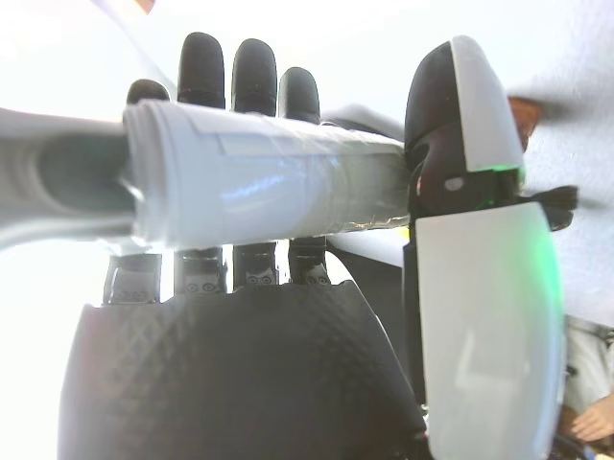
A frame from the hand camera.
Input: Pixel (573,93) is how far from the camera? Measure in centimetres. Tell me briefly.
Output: 16.6 cm, roughly.
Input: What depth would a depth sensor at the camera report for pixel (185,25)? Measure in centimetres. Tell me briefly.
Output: 25.2 cm, roughly.
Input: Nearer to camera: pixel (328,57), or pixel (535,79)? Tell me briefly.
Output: Pixel (535,79) sits closer.
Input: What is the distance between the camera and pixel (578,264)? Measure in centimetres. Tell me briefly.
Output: Depth: 35.0 cm.
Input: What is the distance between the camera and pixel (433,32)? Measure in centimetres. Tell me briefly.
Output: Maybe 17.0 cm.
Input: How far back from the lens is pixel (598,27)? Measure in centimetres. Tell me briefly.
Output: It's 13.2 cm away.
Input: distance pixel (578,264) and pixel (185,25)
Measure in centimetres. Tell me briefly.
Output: Somewhere around 48.8 cm.
